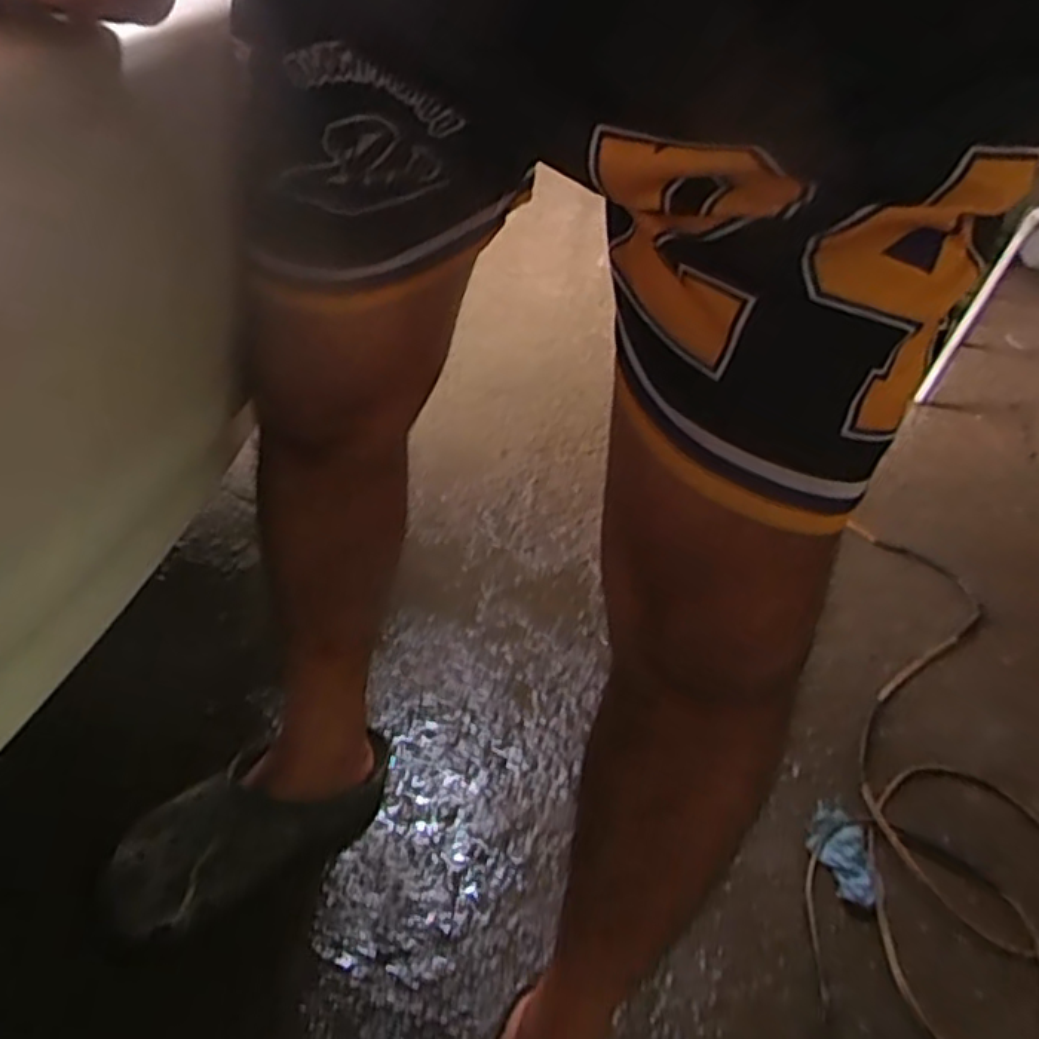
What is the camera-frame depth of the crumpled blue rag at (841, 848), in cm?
88.1
